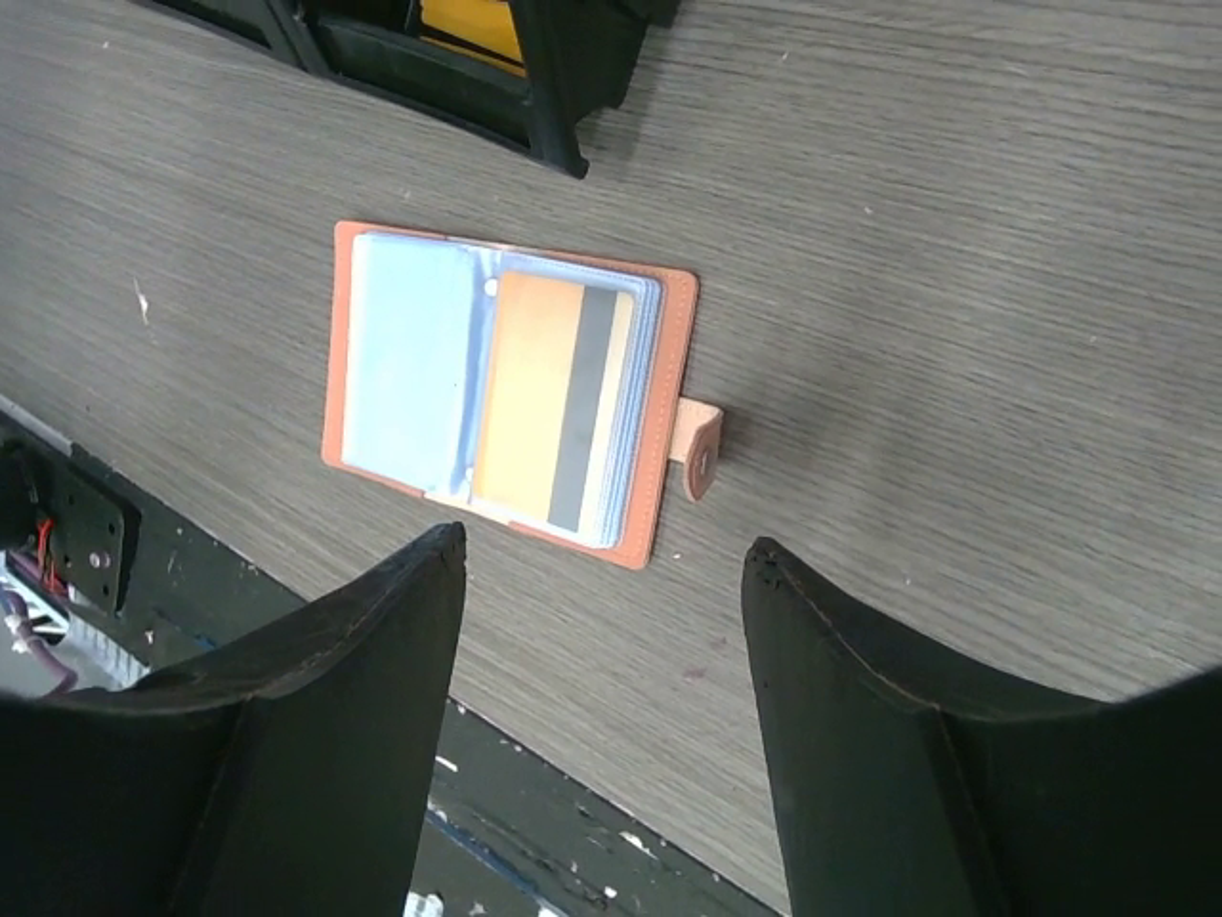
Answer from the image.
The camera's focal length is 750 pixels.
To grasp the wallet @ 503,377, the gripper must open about four inches.
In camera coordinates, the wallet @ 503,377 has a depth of eleven inches.
